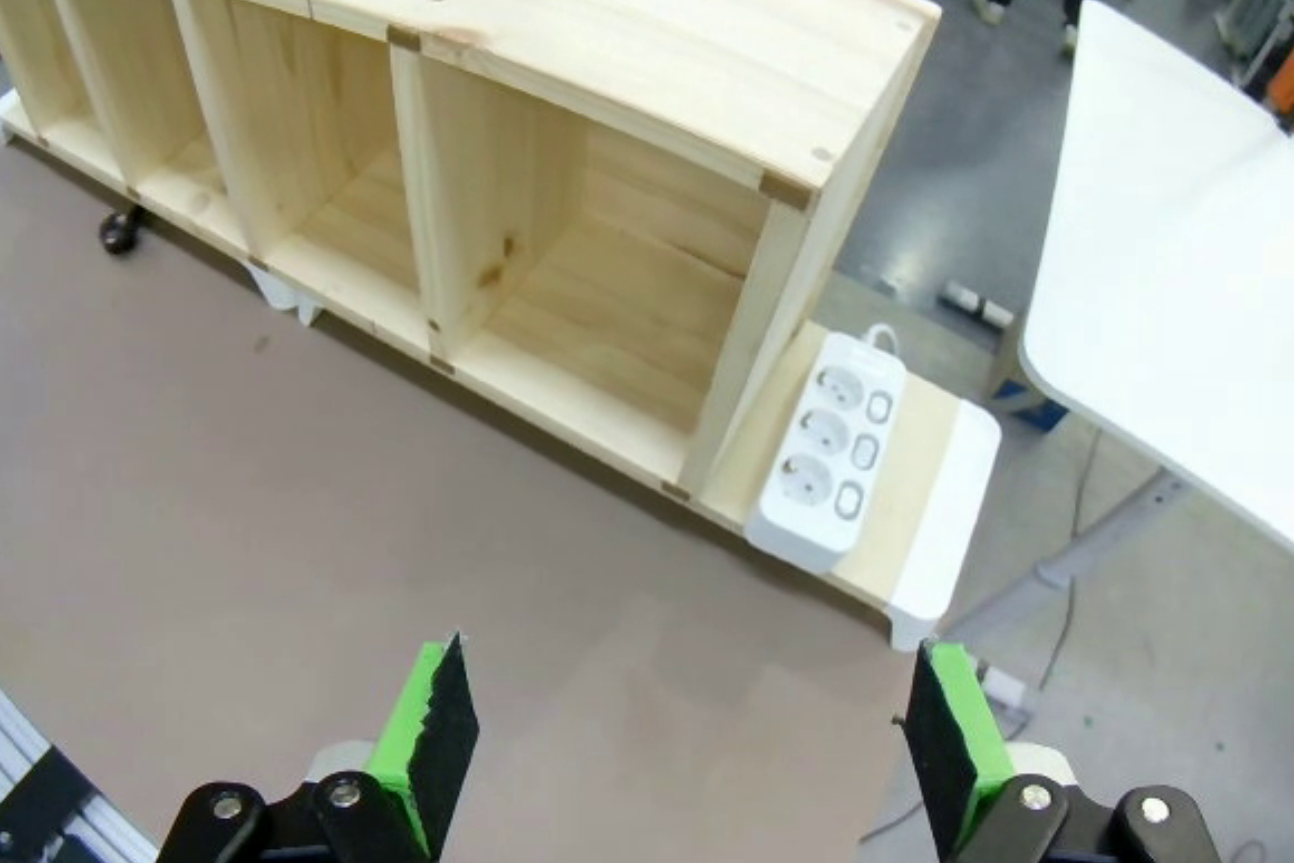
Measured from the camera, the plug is 0.63 m away.
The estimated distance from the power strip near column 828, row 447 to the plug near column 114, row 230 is 0.67 m.
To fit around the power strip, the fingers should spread 0.07 m.
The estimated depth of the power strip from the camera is 0.54 m.
